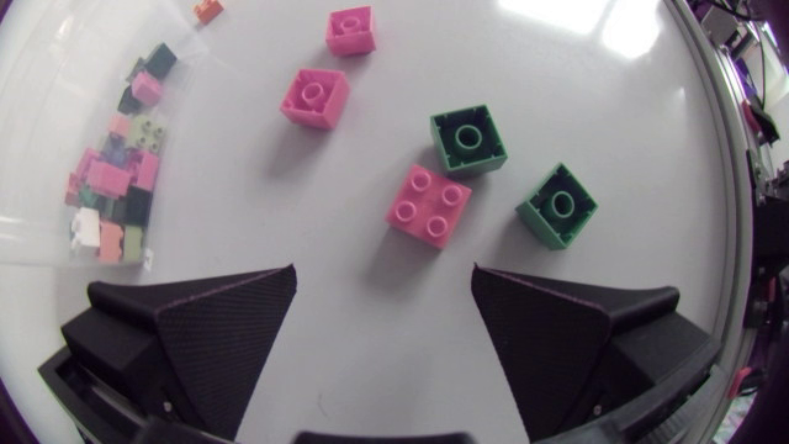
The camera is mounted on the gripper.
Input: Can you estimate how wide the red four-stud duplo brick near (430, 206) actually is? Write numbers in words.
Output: Three centimetres
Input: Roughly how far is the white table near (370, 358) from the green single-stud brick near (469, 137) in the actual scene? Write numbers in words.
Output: Thirteen centimetres
